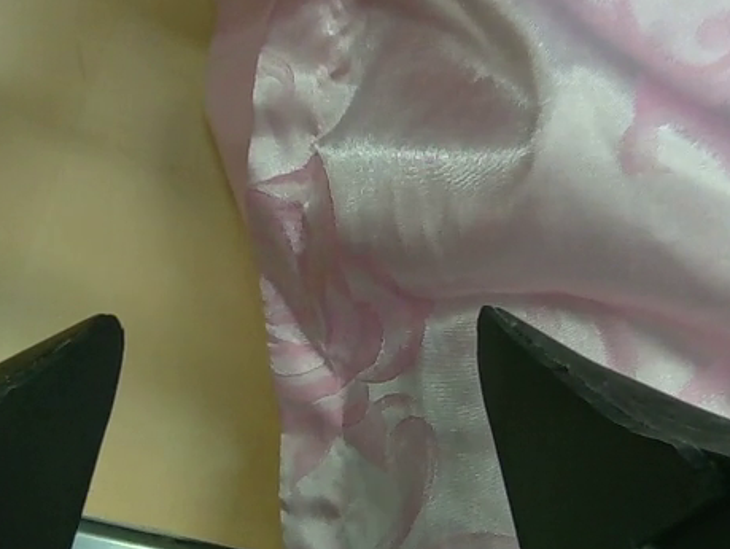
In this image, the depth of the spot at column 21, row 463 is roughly 10 centimeters.
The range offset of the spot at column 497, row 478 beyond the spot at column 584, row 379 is 11 centimeters.
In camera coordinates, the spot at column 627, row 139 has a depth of 16 centimeters.
